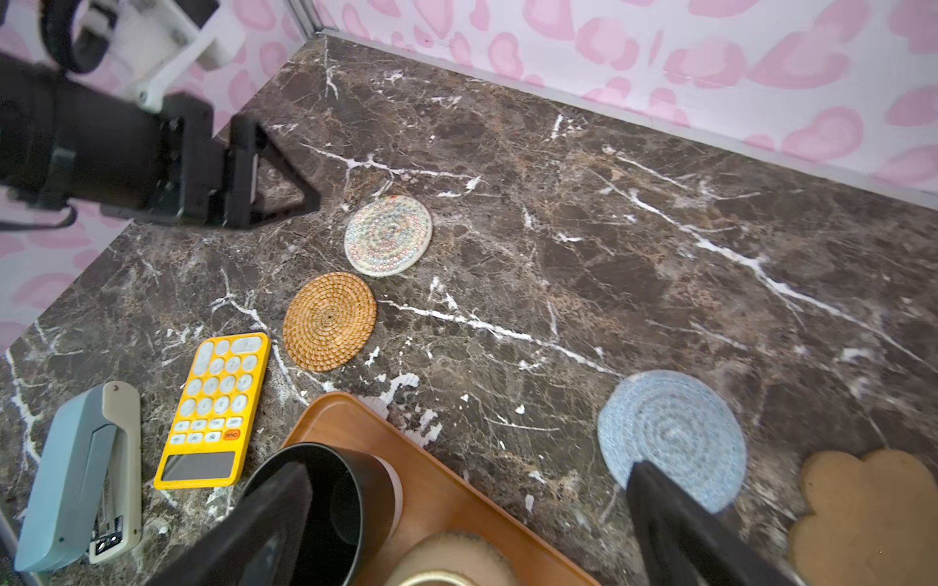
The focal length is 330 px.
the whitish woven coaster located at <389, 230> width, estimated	10.7 centimeters.
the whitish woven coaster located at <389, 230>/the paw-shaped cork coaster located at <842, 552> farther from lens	The whitish woven coaster.
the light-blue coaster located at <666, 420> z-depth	27.3 centimeters.
